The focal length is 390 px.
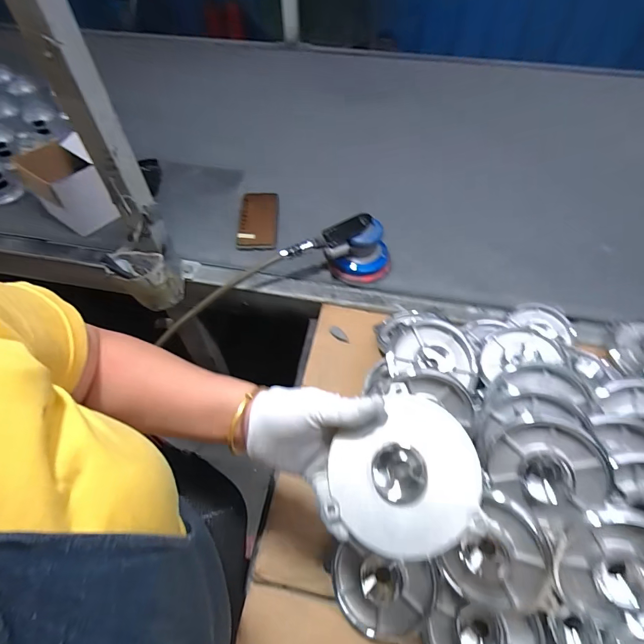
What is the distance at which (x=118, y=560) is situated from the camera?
0.199 meters

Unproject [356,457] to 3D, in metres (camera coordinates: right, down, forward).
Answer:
(0.027, 0.107, 0.307)

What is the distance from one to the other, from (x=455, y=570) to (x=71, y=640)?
1.160 ft

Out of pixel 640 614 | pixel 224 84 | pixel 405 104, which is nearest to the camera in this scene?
pixel 640 614

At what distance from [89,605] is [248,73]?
179.7cm

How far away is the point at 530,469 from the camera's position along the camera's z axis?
0.391 metres

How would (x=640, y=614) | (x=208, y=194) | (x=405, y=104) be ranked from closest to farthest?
(x=640, y=614) → (x=208, y=194) → (x=405, y=104)

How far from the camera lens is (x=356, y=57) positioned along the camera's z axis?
1.371 meters

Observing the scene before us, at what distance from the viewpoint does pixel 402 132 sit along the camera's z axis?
1553 mm

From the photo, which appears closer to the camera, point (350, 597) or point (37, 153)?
point (350, 597)

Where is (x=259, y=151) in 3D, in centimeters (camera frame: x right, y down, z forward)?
(-29.4, -79.5, 181.6)

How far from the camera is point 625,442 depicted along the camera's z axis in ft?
1.329

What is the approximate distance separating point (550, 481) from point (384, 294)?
1.265 ft

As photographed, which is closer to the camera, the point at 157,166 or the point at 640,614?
the point at 640,614

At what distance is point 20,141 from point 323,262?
0.831 m

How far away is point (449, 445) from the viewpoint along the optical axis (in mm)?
288

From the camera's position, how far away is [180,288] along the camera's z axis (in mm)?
705

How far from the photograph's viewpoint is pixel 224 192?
88.8 centimetres

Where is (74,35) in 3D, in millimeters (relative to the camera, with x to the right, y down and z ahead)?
(-276, -319, 432)

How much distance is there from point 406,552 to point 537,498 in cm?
18.5

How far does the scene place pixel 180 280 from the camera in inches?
27.78

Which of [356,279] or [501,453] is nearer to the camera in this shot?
[501,453]

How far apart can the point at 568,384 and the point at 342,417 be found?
0.296 meters
